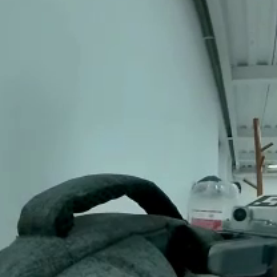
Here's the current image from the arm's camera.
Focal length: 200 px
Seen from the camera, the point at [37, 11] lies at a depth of 334 millimetres.
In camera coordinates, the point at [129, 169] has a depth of 576 millimetres.
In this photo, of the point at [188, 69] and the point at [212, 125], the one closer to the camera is the point at [188, 69].
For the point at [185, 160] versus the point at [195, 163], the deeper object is the point at [195, 163].
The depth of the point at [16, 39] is 301 millimetres.
